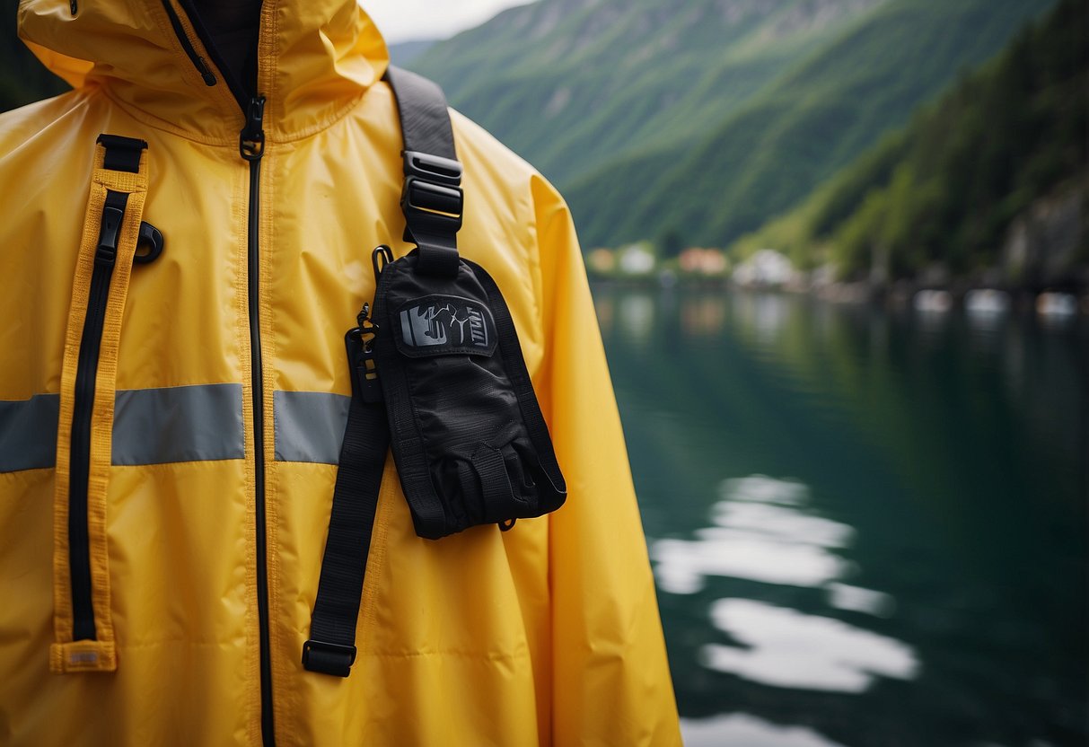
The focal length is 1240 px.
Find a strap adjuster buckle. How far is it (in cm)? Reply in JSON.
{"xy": [431, 193], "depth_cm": 98.2}
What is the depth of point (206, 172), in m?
0.975
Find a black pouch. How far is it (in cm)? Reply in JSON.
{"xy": [459, 400], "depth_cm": 97.7}
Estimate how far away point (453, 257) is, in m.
0.980
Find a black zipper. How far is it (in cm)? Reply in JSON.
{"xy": [85, 415], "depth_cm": 92.4}
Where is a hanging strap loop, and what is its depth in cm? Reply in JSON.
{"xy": [92, 408], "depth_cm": 92.5}
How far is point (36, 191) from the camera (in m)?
0.951
